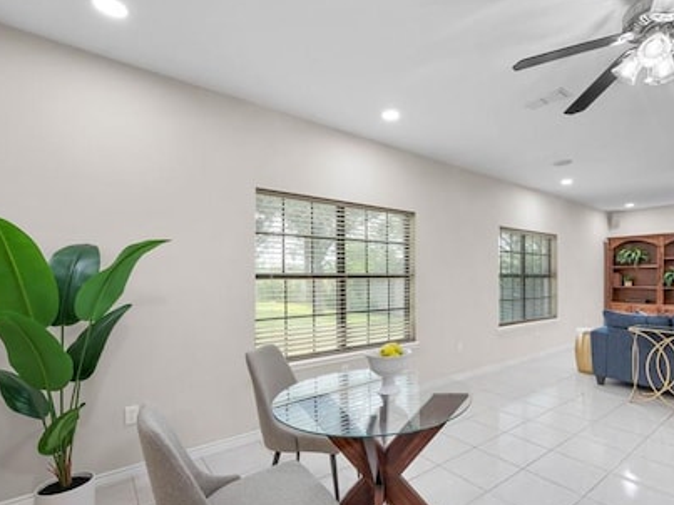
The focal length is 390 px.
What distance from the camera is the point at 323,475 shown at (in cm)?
256

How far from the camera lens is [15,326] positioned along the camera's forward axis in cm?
193

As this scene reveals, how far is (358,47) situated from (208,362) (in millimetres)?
2396

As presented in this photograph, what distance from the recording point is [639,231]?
684 centimetres

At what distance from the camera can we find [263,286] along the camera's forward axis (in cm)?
338

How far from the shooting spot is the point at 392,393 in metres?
2.04

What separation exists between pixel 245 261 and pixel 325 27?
1.75 meters

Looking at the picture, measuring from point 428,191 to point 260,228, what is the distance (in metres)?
2.05

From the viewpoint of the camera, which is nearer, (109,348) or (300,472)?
(300,472)

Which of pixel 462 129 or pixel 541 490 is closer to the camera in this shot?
pixel 541 490

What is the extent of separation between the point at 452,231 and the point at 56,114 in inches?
144

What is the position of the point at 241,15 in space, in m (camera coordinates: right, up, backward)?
(-0.46, 1.26, -2.32)

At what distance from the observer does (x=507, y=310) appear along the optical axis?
537cm

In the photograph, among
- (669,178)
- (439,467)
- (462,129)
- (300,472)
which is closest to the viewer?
(300,472)

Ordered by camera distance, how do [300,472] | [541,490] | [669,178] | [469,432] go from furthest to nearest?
1. [669,178]
2. [469,432]
3. [541,490]
4. [300,472]

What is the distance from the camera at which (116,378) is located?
2.74 metres

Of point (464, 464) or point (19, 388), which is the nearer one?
point (19, 388)

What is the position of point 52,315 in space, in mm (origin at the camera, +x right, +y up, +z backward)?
(-1329, -322, -2153)

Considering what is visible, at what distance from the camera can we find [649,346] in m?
3.47

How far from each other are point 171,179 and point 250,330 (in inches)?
48.3

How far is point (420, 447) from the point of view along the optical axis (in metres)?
1.68

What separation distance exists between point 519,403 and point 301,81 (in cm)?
351

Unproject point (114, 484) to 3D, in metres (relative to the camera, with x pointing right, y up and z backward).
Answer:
(-1.37, -1.50, -2.68)
